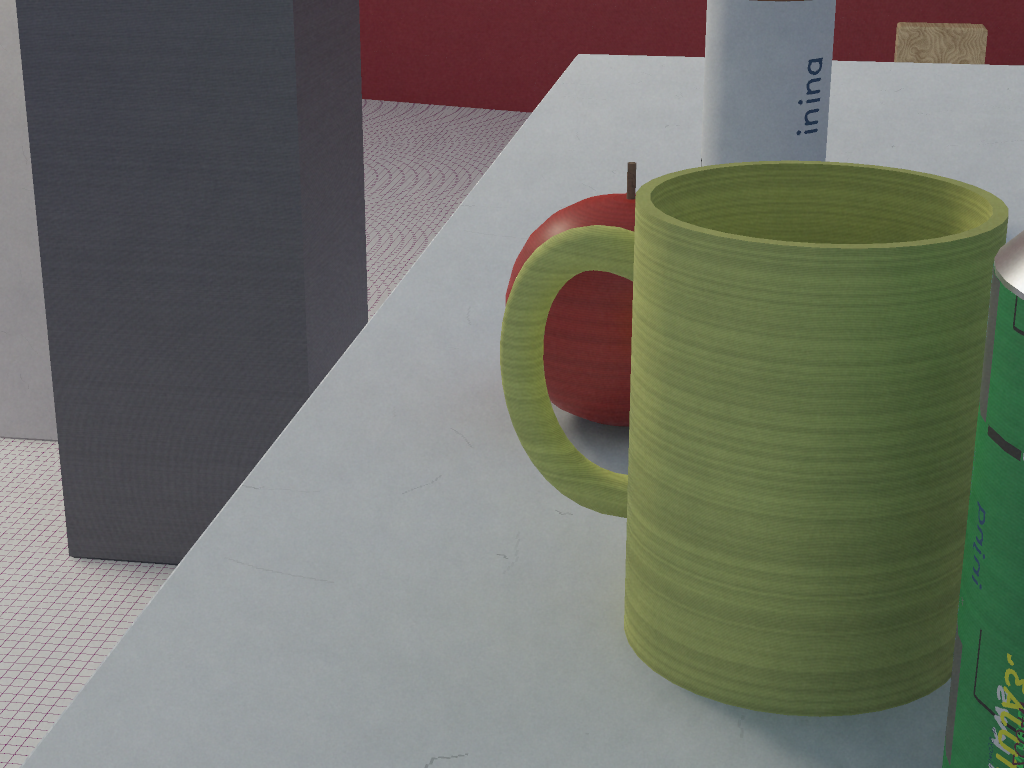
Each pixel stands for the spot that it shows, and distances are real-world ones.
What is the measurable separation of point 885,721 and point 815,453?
5.9 cm

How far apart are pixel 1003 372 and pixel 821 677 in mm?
101

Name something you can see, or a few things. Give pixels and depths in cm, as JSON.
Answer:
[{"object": "mug", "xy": [784, 423], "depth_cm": 31.9}]

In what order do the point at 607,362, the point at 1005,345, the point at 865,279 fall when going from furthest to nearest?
the point at 607,362 → the point at 865,279 → the point at 1005,345

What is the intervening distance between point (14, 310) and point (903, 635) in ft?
6.33

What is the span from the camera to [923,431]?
322mm

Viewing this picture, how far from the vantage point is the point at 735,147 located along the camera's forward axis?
71.6 centimetres

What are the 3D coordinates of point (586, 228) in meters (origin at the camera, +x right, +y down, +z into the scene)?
(0.016, -0.034, 0.368)

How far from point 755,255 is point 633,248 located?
0.177ft

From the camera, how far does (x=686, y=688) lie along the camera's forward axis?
13.73 inches

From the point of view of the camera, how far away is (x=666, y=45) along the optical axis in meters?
4.11

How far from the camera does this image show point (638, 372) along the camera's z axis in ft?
1.13

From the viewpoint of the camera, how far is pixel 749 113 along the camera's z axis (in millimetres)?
709

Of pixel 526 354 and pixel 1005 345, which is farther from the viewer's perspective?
pixel 526 354

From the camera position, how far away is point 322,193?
1.76m

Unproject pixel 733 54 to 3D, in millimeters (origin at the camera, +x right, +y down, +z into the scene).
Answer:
(92, -137, 705)

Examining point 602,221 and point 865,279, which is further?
point 602,221

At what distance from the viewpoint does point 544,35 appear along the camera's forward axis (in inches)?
166.51
